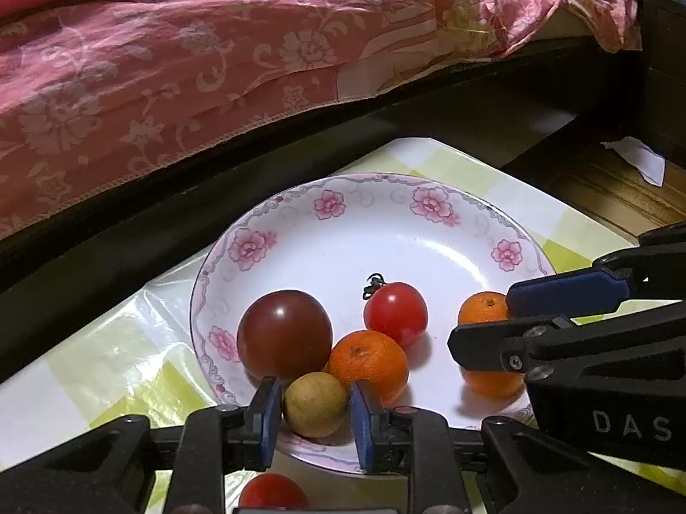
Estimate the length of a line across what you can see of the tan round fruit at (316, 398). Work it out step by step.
True span ≈ 2.6 cm
Edge pixels: (316, 372), (316, 437)
Apparent span = 437 - 372 = 65 px
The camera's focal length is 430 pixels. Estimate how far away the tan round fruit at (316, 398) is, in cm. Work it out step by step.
Depth = focal length · true span / apparent span = 430 · 2.6 / 65 = 17.2 cm
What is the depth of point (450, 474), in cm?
7.3
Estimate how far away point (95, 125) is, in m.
0.20
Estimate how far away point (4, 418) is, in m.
0.18
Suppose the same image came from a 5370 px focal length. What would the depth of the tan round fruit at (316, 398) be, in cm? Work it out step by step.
Depth = focal length · true span / apparent span = 5370 · 2.6 / 65 = 214.8 cm
